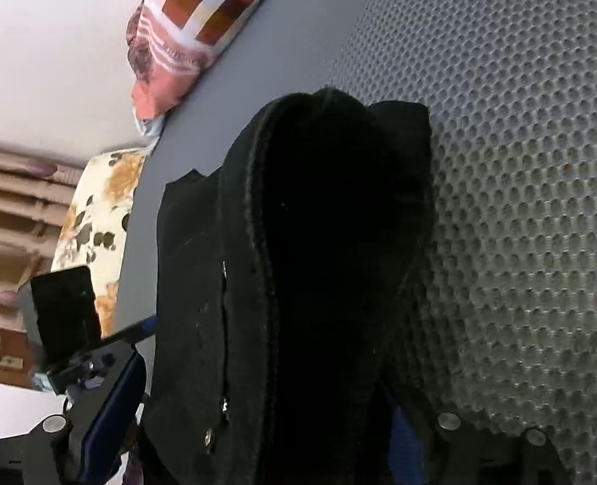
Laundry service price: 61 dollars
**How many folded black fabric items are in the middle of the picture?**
There is one folded black fabric item.

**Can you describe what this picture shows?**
A folded black fabric item lies on a grey textured surface between the gripper's jaws, with a floral cloth and a reddish patterned cloth in the background.

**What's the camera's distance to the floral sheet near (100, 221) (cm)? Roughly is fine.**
approximately 88 centimetres

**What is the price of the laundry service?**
The laundry service costs 61 dollars.

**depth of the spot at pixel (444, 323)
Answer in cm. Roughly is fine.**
approximately 11 centimetres

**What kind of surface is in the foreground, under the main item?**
A grey textured surface

